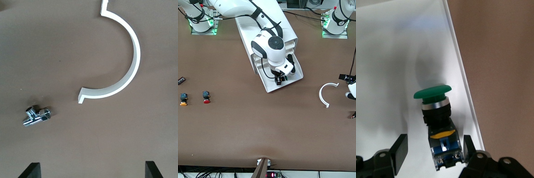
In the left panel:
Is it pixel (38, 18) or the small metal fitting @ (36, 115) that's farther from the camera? the small metal fitting @ (36, 115)
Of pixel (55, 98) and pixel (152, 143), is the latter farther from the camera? yes
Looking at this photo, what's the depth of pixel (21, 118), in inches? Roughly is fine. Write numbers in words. sixteen inches
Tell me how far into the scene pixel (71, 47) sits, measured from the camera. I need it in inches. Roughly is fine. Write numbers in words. thirteen inches
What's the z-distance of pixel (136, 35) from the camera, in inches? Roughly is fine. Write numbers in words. twelve inches
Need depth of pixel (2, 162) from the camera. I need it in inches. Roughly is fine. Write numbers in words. eighteen inches
